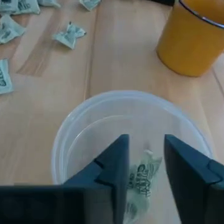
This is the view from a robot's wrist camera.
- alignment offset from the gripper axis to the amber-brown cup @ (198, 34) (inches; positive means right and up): 3.0, 2.2
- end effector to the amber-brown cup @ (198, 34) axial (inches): 7.4
